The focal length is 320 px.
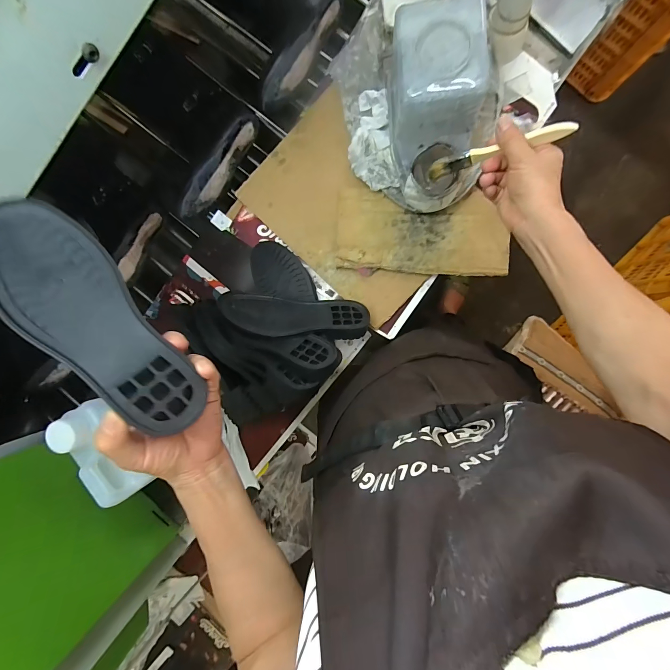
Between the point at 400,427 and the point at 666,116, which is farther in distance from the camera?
the point at 666,116

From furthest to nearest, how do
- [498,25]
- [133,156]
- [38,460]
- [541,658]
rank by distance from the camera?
[133,156], [498,25], [38,460], [541,658]

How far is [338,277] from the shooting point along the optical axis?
0.507m

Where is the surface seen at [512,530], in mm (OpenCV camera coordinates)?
(77, 85, 141)

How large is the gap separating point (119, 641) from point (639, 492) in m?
0.649

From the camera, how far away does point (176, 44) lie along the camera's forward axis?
1.853ft

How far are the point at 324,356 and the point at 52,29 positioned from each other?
1.241 ft

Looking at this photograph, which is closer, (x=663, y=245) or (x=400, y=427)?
(x=400, y=427)

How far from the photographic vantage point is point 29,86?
0.259m

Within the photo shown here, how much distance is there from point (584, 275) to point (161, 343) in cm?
40.4

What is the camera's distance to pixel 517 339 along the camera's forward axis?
26.21 inches

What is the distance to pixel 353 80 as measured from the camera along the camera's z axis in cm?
47.6

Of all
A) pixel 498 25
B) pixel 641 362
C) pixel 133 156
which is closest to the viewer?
pixel 641 362

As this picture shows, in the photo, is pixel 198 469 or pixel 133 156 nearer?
pixel 198 469

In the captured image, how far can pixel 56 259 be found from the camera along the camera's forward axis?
0.834 feet

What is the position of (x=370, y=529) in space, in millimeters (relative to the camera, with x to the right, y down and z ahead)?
(24, 128, 211)

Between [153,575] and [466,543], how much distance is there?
0.564m

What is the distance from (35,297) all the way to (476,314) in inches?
49.10

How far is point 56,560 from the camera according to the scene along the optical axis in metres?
0.388

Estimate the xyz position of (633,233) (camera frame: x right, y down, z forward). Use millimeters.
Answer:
(1196, -405, 1287)

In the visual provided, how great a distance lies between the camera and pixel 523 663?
0.120 metres

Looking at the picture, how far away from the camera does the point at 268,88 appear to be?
0.515m

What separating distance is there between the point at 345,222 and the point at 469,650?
1.573ft
